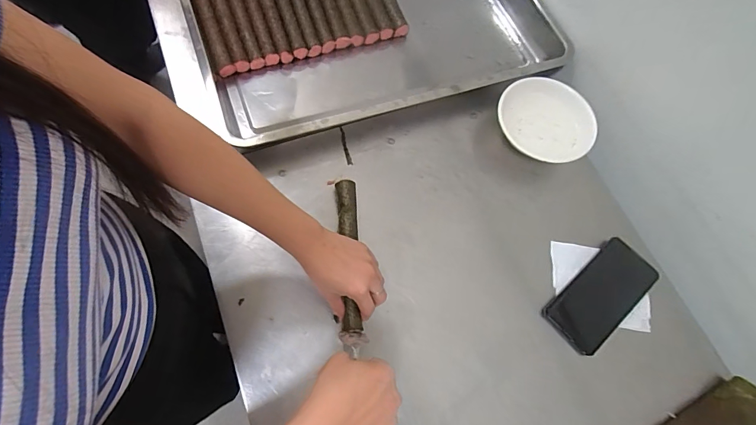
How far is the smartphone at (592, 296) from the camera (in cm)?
52.5
